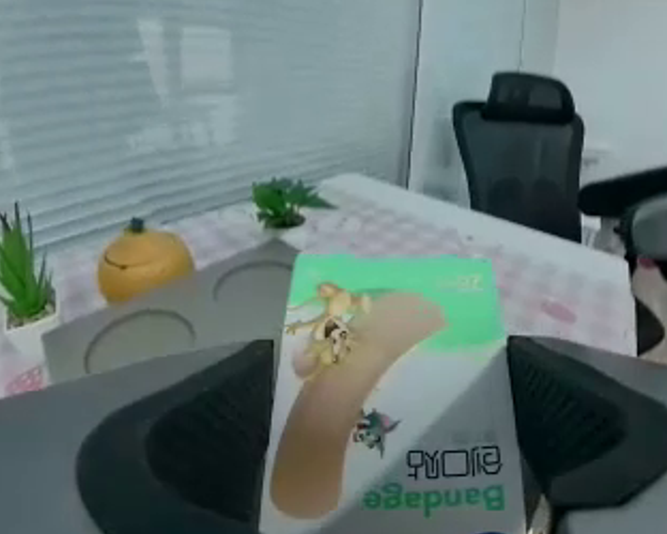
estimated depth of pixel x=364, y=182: 26 inches
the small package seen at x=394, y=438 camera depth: 3 inches
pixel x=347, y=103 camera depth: 26 inches
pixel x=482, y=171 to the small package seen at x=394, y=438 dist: 41 inches
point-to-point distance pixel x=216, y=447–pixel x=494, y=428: 3 inches
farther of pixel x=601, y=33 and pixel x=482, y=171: pixel x=601, y=33
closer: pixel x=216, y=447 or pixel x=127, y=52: pixel x=216, y=447
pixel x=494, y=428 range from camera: 3 inches
